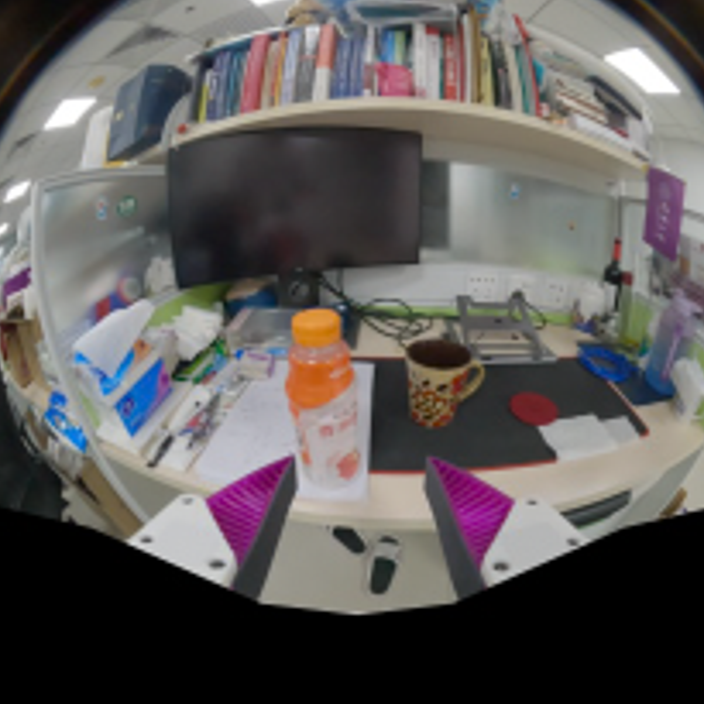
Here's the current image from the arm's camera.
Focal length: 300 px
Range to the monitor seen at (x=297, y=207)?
About 561mm.
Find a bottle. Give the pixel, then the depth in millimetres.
(x=324, y=406), 246mm
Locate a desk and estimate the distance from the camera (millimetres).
(x=558, y=475), 287mm
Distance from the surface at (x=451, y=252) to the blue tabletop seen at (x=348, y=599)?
I can't spot any blue tabletop.
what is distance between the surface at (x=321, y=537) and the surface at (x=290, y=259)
About 969mm.
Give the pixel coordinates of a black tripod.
I don't see the black tripod anywhere in the frame.
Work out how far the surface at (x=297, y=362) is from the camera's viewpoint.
About 239mm.
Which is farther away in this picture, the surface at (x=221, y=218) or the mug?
The surface at (x=221, y=218).
